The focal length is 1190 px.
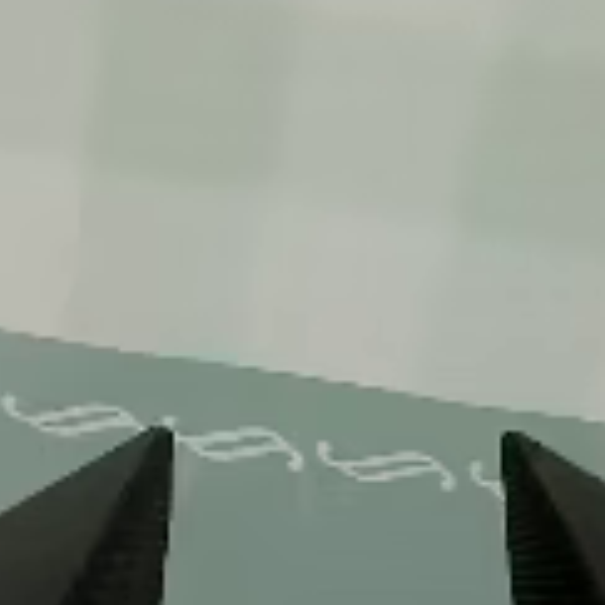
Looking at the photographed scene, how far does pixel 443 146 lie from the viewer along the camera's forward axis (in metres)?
0.246

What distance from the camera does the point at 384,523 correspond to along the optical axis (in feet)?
0.907

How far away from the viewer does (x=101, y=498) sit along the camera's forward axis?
9.6 cm

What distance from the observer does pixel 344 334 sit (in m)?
0.260

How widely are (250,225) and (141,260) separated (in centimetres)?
2.5

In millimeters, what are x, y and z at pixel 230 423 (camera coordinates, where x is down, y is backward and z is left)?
(27, -268, 16)

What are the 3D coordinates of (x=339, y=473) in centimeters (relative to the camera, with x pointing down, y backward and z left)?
(3.9, -27.2, -0.9)

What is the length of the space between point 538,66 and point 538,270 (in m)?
0.043

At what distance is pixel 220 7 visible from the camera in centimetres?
23.7

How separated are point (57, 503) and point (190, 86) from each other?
0.159m

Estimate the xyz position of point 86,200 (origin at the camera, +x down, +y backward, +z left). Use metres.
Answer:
(-0.021, -0.252, 0.045)

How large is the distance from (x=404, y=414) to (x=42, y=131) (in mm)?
99

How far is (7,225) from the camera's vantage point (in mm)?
254

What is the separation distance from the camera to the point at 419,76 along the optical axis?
0.790 feet

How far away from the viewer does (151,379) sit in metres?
0.265

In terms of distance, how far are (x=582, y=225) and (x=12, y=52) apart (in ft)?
0.402

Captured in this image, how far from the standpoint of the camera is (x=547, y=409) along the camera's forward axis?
26.5 cm

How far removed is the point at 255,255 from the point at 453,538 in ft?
0.271
